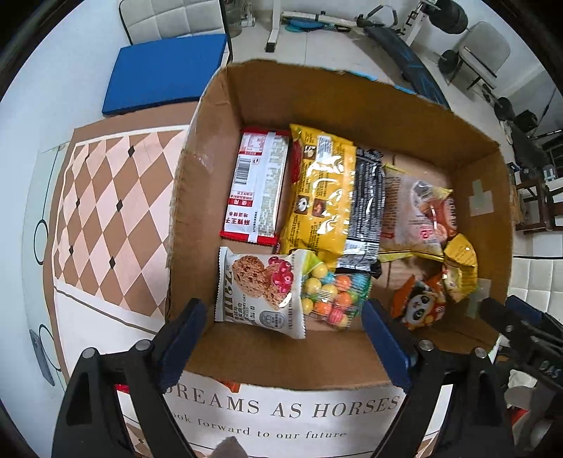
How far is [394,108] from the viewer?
16.6 cm

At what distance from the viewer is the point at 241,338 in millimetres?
191

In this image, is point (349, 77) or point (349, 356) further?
point (349, 356)

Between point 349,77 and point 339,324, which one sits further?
point 339,324

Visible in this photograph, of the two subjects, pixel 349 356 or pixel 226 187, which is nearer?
pixel 349 356

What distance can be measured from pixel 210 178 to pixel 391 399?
38.4 centimetres

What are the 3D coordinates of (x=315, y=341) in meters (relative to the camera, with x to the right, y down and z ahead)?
(0.032, 0.103, 0.197)

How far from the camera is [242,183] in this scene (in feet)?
0.75

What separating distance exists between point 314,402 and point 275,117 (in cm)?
36.4

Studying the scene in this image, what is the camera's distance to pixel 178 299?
13.9 centimetres

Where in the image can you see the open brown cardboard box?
(352, 106)

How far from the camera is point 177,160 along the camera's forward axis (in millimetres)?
246

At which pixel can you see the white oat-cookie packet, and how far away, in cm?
(262, 291), 19.0 cm

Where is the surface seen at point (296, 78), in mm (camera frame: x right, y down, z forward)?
(12, -143, 154)

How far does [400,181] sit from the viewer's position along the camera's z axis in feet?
0.68

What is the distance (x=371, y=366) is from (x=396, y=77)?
1737 mm

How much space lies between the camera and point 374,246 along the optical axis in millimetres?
208

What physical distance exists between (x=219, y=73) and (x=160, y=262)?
0.728 feet

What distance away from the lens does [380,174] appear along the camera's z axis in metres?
0.21
